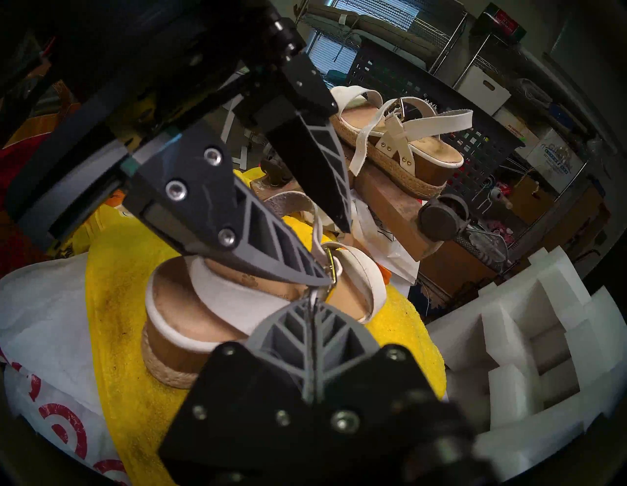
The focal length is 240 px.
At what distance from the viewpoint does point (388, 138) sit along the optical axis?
0.286 m

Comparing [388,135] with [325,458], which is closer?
[325,458]

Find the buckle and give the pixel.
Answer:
(331, 268)

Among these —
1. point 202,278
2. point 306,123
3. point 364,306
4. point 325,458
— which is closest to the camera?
point 325,458

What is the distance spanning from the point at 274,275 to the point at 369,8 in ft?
8.763

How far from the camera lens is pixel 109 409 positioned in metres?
0.104

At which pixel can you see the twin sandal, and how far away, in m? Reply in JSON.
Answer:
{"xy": [406, 142], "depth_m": 0.262}

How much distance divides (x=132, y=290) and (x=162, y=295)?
2.90 inches

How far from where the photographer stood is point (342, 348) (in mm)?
82

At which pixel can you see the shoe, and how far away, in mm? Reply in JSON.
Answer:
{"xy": [204, 305], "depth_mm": 105}

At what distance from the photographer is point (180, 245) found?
87 mm

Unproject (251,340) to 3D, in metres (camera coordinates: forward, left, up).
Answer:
(0.079, 0.020, -0.036)

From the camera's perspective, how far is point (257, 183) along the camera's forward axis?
302mm

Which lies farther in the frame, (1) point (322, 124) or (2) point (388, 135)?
(2) point (388, 135)

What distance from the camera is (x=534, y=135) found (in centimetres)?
139.0

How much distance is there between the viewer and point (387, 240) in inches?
14.13

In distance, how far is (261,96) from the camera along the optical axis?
12.5cm

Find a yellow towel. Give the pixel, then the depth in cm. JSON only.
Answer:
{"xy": [115, 305], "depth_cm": 13.6}

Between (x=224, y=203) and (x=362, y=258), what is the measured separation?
200mm

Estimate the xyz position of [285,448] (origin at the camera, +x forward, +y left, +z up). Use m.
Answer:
(0.043, 0.005, -0.044)

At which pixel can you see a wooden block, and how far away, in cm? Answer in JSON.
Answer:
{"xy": [389, 203], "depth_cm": 29.6}

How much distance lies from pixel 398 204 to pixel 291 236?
22.4 cm
